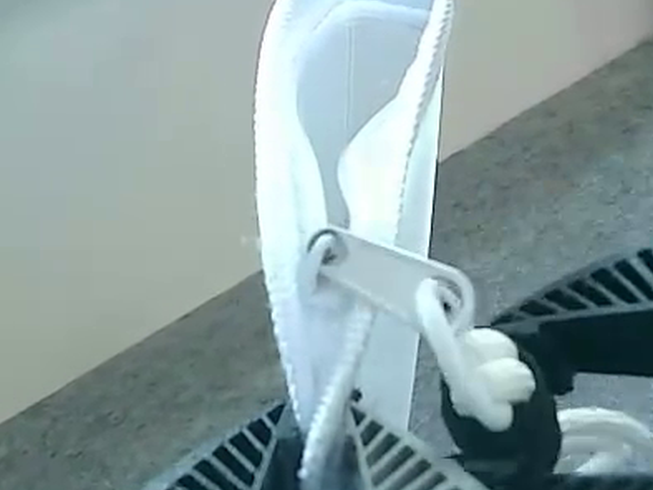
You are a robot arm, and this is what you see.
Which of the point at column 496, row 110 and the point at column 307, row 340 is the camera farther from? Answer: The point at column 496, row 110 is the farther one.
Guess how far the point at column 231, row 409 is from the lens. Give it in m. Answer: I'd say 0.43 m.
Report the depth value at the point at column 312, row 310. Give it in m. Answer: It's about 0.13 m away.
